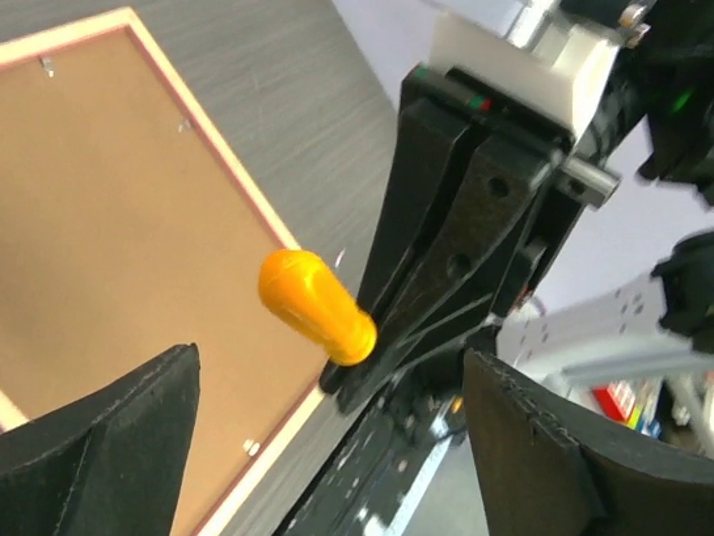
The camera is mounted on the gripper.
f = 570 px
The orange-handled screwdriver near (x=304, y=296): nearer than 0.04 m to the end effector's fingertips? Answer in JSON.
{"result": true}
